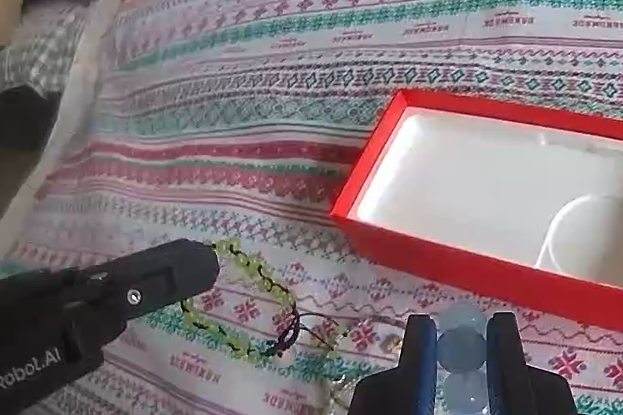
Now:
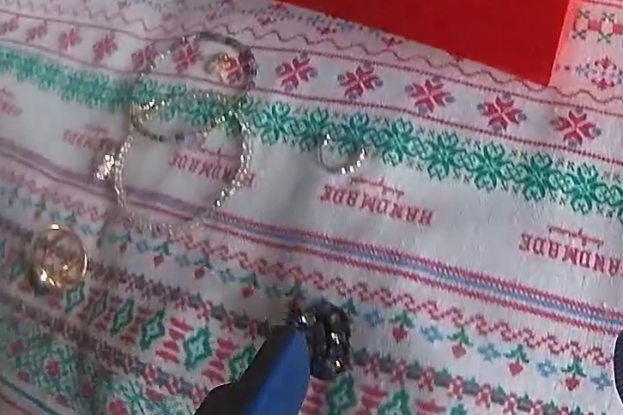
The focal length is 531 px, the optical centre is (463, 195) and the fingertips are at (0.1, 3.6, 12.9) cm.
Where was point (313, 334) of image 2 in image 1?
out of view
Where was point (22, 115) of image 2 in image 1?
[221, 380]
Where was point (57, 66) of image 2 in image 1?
[242, 337]
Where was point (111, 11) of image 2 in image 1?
[281, 287]
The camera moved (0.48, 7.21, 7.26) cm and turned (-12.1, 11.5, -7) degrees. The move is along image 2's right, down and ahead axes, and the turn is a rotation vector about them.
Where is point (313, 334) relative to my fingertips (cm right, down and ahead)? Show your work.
In image 1: out of view, so can't triangulate
Estimated depth ~ 15.7 cm
Right of the camera ~ -4.7 cm
Down from the camera ~ 4.4 cm
Offset = (right, down, depth) - fingertips = (-4.7, 4.4, 15.7) - (0.1, 3.6, 12.9) = (-4.8, 0.8, 2.8) cm
Between the fingers? no
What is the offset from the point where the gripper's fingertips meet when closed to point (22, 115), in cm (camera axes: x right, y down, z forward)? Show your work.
In image 1: (221, 380)
Lens distortion: too large to triangulate
Estimated depth ~ 19.3 cm
Right of the camera ~ -21.8 cm
Down from the camera ~ -4.0 cm
Offset = (right, down, depth) - fingertips = (-21.8, -4.0, 19.3) - (0.1, 3.6, 12.9) = (-21.9, -7.6, 6.4) cm
Between the fingers? no
